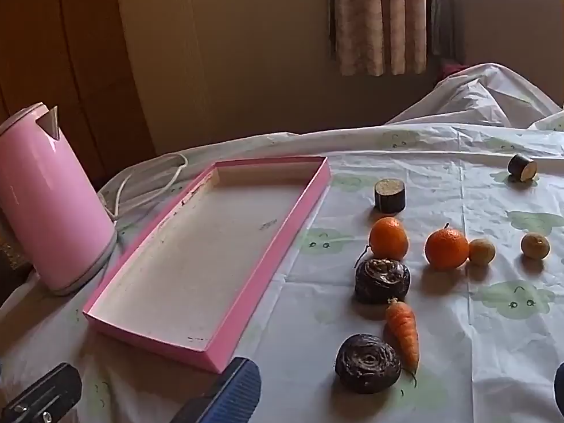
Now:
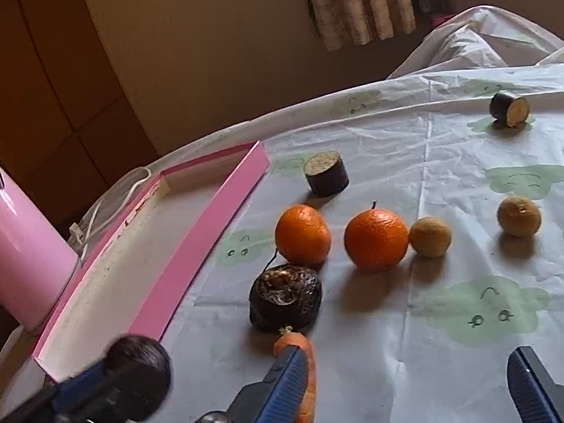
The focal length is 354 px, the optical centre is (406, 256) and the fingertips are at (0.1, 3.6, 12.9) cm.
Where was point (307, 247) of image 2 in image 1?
[398, 247]
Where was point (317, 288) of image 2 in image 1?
[408, 276]
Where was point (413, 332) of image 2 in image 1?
[475, 308]
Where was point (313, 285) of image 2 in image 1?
[407, 273]
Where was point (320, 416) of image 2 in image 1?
[422, 357]
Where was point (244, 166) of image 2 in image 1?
[318, 176]
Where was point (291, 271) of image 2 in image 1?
[391, 262]
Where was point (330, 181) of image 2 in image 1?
[395, 202]
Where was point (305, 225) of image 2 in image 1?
[398, 232]
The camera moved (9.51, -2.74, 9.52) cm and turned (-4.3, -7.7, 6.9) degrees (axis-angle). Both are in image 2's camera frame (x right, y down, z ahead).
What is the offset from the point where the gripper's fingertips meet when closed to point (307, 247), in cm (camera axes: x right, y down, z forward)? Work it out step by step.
Match in image 1: (398, 247)
Lens distortion: small
Without the rotation = (398, 247) rotated by (4.3, 7.7, -6.9) degrees = (443, 218)
Disparity in x = 443 - 307 = 136 px
Pixels from centre = 443 - 406 = 37 px
Depth = (focal length * move right - pixels from centre * move ahead) / disparity = (354 * 9.51 - 37 * 9.52) / 136 = (3366.54 - 352.24) / 136 = 3014.3 / 136 = 22.2 cm
Right of the camera ~ -6.4 cm
Down from the camera ~ -0.6 cm
From the fingertips = (right, down, depth) - fingertips = (-6.4, -0.6, 22.2) - (0.1, 3.6, 12.9) = (-6.5, -4.2, 9.3) cm
Between the fingers? no
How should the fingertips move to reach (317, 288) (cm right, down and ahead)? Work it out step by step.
Match in image 1: (408, 276)
Lens distortion: small
Without the rotation = (408, 276) rotated by (4.3, 7.7, -6.9) degrees = (457, 246)
Disparity in x = 457 - 317 = 140 px
Pixels from centre = 457 - 406 = 51 px
Depth = (focal length * move right - pixels from centre * move ahead) / disparity = (354 * 9.51 - 51 * 9.52) / 140 = (3366.54 - 485.52) / 140 = 2881.02 / 140 = 20.6 cm
Right of the camera = (x - centre x) * depth / focal length = (317 - 406) * 20.6 / 354 = -5.2 cm
Down from the camera = (y - centre y) * depth / focal length = (288 - 256) * 20.6 / 354 = 1.9 cm
From the fingertips = (right, down, depth) - fingertips = (-5.2, 1.9, 20.6) - (0.1, 3.6, 12.9) = (-5.3, -1.7, 7.7) cm
Between the fingers? no
